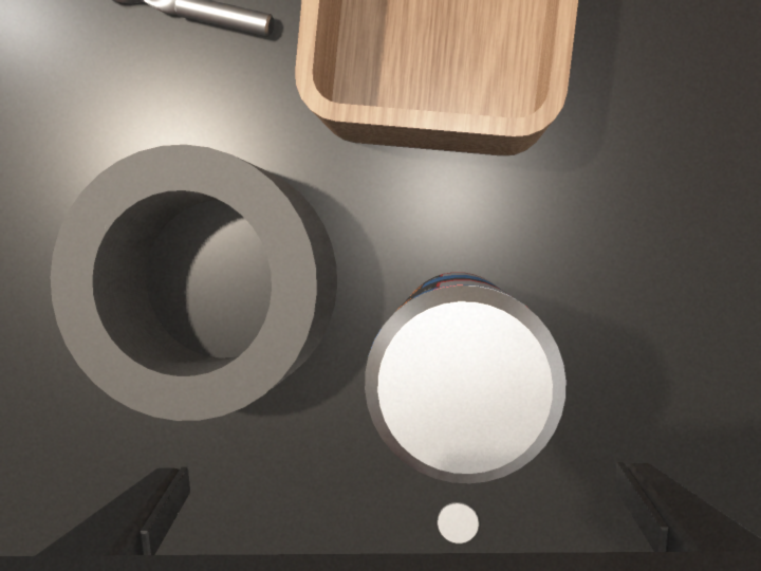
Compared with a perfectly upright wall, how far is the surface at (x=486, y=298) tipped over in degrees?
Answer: 46 deg
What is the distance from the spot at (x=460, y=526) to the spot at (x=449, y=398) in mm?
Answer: 160 mm
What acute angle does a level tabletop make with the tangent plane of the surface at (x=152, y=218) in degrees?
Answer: 90 deg
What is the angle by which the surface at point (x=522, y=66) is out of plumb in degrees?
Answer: 90 deg
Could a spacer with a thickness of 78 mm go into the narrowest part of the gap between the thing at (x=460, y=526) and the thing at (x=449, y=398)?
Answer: No
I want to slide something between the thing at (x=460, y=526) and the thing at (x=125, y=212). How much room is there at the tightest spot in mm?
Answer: 95 mm
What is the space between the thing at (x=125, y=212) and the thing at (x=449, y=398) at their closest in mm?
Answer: 32 mm
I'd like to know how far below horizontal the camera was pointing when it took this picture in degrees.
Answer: 83 deg
